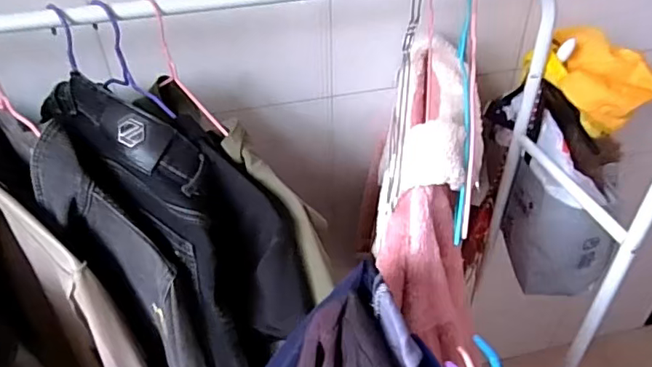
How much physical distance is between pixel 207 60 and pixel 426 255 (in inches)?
16.56

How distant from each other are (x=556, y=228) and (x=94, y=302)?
0.627m

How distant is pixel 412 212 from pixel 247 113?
0.389 meters

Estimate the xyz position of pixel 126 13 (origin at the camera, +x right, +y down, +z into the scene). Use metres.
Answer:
(-0.211, -0.179, 0.569)

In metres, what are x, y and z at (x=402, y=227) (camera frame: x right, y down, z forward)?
(0.082, 0.048, 0.584)

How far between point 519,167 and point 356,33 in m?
0.324

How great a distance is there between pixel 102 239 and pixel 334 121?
16.83 inches

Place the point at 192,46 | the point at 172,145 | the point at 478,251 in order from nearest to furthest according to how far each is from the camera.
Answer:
the point at 172,145
the point at 192,46
the point at 478,251

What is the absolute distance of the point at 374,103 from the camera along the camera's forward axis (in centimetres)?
89.2

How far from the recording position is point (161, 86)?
66.9 centimetres

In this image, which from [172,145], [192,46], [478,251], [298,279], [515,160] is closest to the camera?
[172,145]

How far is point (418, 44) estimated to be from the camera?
73.6 centimetres

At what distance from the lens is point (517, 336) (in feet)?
4.147

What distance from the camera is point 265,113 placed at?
0.869 metres

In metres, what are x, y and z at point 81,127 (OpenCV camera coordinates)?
(-0.271, -0.062, 0.593)

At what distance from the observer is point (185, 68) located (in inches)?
30.03

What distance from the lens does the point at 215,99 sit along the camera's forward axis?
0.821m

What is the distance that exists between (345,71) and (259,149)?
7.69 inches

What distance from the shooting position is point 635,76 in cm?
75.9

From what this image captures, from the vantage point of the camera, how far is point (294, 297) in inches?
24.81

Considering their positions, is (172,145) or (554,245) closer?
(172,145)

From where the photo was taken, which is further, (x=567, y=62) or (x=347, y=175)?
(x=347, y=175)

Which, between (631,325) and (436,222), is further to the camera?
(631,325)
